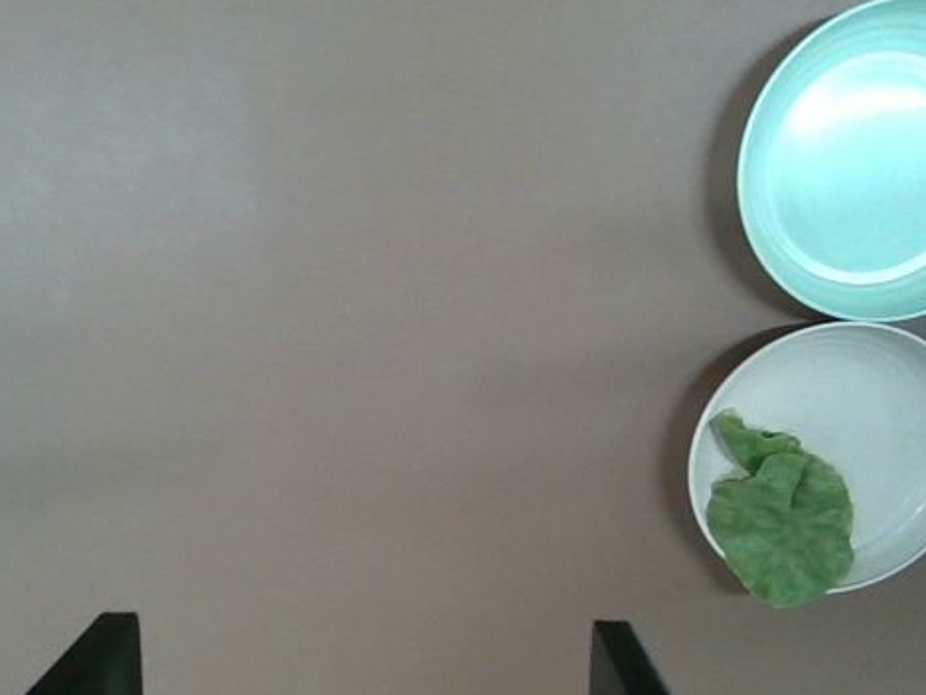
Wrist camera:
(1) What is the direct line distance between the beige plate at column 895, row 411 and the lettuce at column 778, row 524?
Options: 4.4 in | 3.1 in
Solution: 4.4 in
